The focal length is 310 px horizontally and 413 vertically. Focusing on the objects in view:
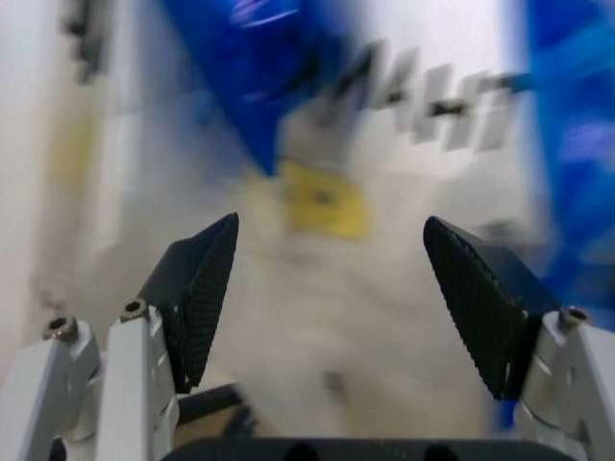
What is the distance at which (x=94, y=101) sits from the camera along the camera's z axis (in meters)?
0.188

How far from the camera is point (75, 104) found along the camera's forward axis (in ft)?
0.608

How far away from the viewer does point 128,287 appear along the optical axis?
0.210 m

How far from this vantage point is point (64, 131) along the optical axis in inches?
7.52

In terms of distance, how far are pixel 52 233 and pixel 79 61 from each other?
0.105 meters

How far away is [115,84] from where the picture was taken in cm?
18.8

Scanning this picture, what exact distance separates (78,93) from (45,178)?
0.173 feet

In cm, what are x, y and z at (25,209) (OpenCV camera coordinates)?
(-18.8, -1.2, 20.8)

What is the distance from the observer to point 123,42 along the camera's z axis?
0.178m

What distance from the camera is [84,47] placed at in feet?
0.565

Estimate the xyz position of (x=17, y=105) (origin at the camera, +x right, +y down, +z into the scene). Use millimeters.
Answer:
(-162, -55, 175)

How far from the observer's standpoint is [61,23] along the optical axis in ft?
0.534

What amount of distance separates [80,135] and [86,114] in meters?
0.013

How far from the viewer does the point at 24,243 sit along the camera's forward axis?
0.220m

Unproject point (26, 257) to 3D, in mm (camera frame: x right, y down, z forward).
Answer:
(-204, 13, 227)
